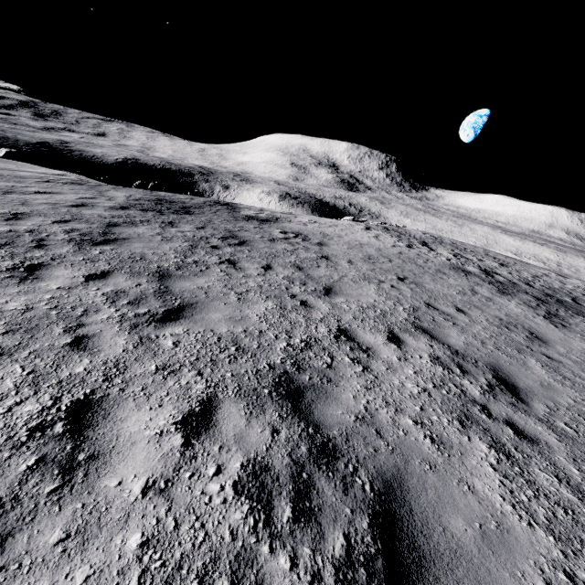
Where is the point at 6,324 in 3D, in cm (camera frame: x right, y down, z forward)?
(-363, 41, 372)

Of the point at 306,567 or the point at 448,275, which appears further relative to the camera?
the point at 448,275

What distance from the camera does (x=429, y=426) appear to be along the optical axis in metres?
3.64

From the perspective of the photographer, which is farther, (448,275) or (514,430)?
(448,275)

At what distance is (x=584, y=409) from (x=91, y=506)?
6.93 metres

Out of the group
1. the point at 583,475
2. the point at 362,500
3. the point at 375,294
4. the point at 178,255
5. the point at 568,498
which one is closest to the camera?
the point at 362,500

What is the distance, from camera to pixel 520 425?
4043 mm

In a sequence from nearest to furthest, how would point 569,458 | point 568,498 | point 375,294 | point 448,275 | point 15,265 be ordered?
point 568,498 < point 569,458 < point 15,265 < point 375,294 < point 448,275

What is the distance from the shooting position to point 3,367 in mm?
3023

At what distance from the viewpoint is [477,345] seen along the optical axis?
21.1 ft

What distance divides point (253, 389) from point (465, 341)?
17.2ft

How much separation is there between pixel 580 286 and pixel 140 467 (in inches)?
1022

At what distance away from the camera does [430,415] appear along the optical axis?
3.84m

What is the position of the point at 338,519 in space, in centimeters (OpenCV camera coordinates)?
(36, 178, 229)

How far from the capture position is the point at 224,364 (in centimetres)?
382

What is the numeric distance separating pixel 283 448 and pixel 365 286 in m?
6.57

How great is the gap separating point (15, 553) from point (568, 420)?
645 centimetres

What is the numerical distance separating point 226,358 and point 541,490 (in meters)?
3.81

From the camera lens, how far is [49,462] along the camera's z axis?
2215mm

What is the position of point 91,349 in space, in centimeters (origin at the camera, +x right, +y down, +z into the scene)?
(-246, 70, 358)

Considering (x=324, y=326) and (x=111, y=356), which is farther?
(x=324, y=326)

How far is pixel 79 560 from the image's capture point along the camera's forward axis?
5.65ft

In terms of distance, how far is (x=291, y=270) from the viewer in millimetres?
8656
